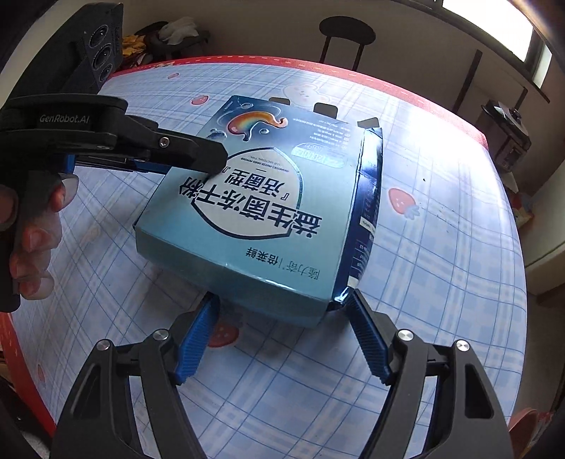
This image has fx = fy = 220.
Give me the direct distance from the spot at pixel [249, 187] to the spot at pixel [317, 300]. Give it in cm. Going straight from the spot at pixel [249, 187] to the spot at pixel [317, 300] covers 6.8 cm.
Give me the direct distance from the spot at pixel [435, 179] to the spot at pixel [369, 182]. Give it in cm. Going straight from the spot at pixel [435, 179] to the spot at pixel [369, 182] covers 10.1 cm.
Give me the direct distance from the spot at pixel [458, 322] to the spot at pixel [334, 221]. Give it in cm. Going straight from the spot at pixel [458, 322] to the spot at pixel [334, 221] covers 12.4 cm.
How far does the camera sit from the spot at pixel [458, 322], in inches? The range from the camera to the spot at pixel [458, 322] is 4.3 in.
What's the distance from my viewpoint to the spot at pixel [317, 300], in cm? Seen from the camera, the spot at pixel [317, 300] lies at a depth of 9.4 cm.
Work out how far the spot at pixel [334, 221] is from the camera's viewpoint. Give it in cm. From the lens, the spot at pixel [334, 221] is about 11.0 cm away.
